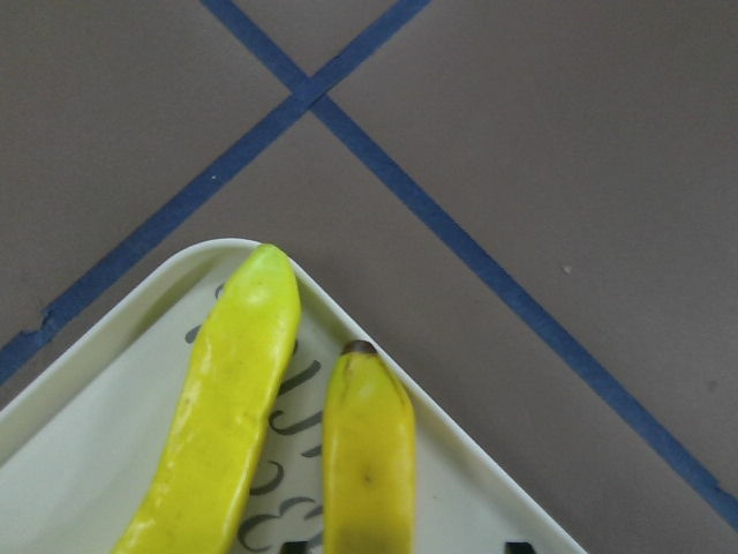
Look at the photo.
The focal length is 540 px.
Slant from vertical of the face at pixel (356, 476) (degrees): 81
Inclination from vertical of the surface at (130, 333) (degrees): 67
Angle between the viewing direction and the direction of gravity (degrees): 10
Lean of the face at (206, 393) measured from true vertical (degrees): 84
